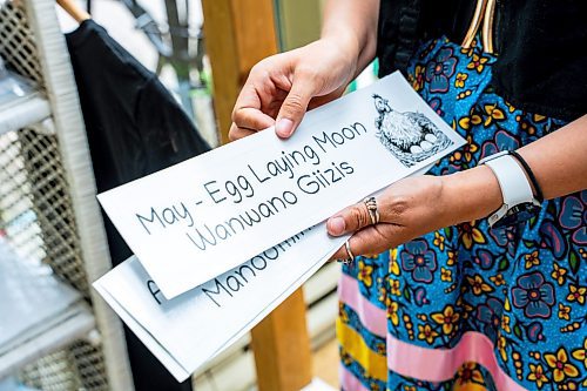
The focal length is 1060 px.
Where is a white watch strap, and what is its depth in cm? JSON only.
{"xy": [510, 184], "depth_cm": 90.1}
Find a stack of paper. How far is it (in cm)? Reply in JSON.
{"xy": [256, 217], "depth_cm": 91.8}
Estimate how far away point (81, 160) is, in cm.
112.9
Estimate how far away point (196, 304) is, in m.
0.879
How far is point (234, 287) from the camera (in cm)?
89.2
